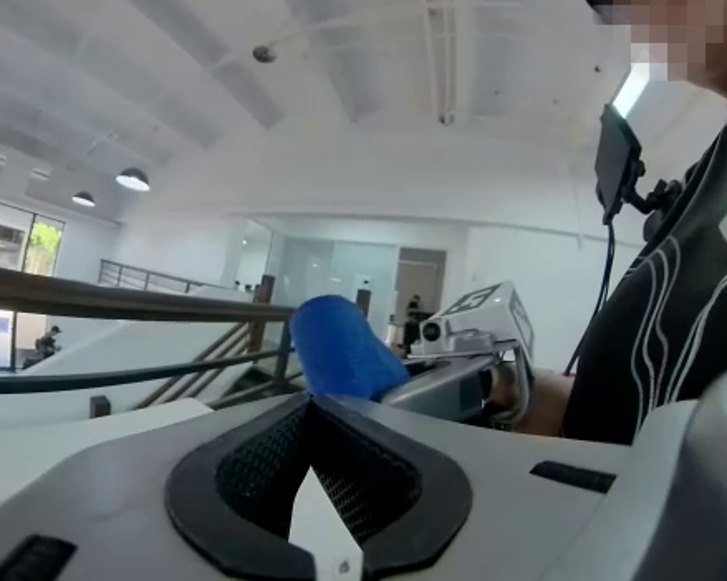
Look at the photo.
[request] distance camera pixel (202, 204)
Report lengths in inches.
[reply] Estimated at 149.7 in.
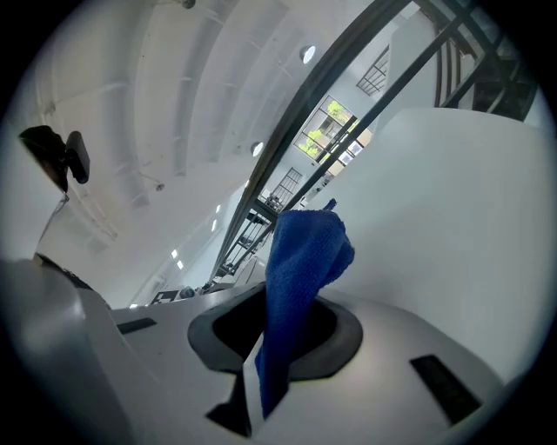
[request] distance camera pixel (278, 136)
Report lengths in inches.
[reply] Estimated at 18.9 in.
